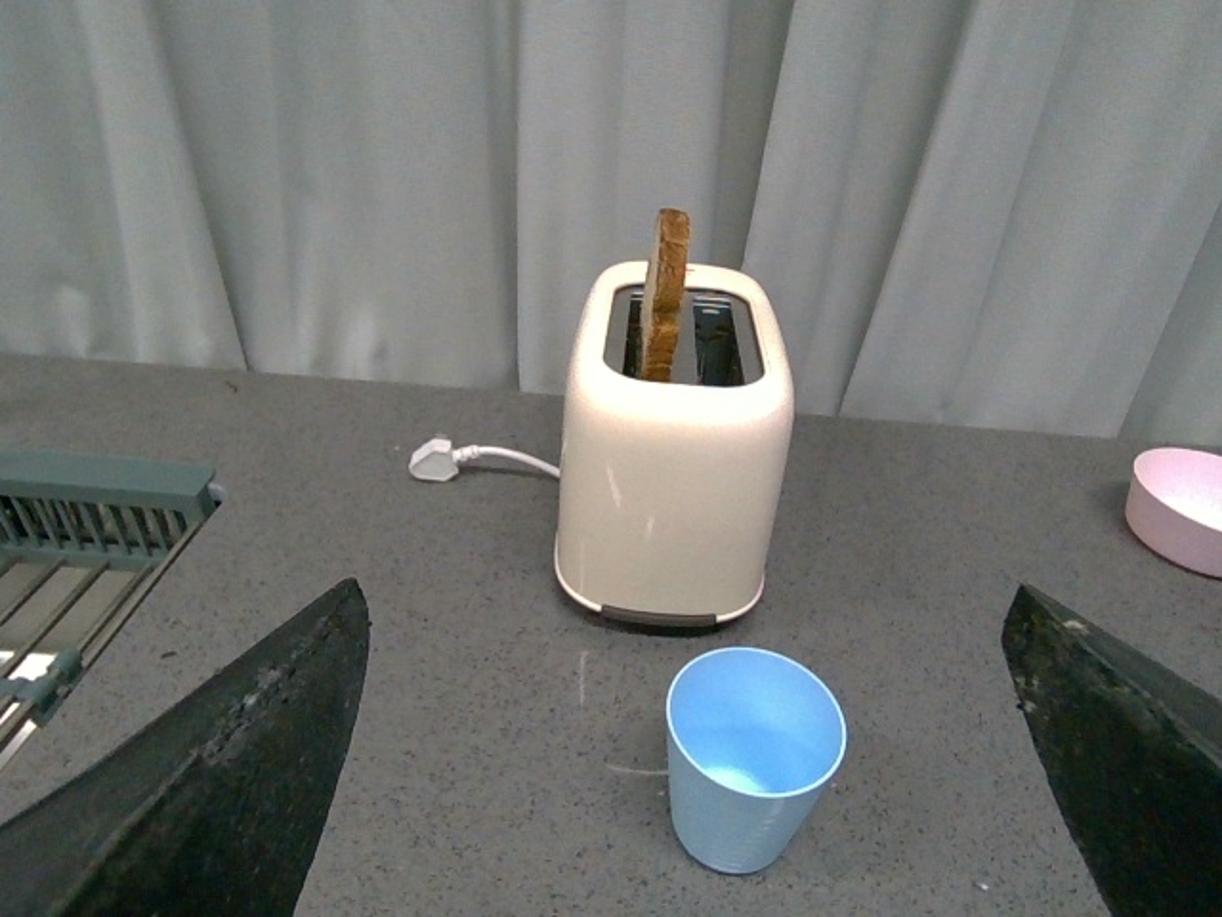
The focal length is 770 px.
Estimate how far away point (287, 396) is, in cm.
70.6
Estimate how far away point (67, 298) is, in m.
0.717
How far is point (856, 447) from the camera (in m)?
0.680
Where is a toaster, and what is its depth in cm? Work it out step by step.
Location: (673, 478)
Edges: (562, 437), (784, 453)
Size in the image = √((784 − 562)² + (453 − 437)²) = 223 px
Physical size ≈ 12.2 cm
Depth = focal length × physical size / size in the image = 770 × 12.2 / 223 = 42.1 cm
